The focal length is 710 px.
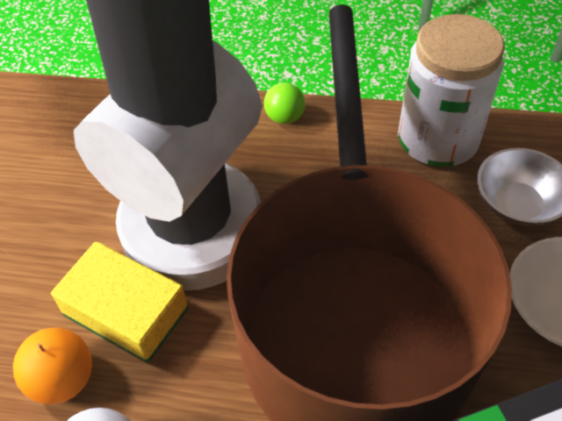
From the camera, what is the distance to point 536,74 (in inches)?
77.38

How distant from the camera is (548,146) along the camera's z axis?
28.38 inches

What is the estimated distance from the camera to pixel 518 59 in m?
2.00

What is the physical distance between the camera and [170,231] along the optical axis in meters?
0.60

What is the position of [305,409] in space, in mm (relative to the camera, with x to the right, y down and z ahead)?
(16, 134, 475)

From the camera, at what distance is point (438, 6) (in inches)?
84.78

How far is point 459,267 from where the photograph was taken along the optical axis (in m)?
0.58

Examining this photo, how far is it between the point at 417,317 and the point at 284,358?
0.12 meters

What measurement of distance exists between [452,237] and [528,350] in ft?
0.39

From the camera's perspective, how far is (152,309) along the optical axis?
57.3 centimetres

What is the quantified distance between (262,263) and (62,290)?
0.17 m

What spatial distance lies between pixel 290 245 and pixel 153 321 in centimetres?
13.4

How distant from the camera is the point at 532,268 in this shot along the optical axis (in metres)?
0.62

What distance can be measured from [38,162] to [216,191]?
244mm

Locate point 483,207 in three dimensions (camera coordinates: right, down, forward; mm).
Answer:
(193, -3, 676)

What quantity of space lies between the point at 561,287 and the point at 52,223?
18.56 inches

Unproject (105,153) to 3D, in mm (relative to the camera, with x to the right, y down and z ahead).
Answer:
(-129, -42, 518)

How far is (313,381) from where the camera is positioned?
57.0 cm
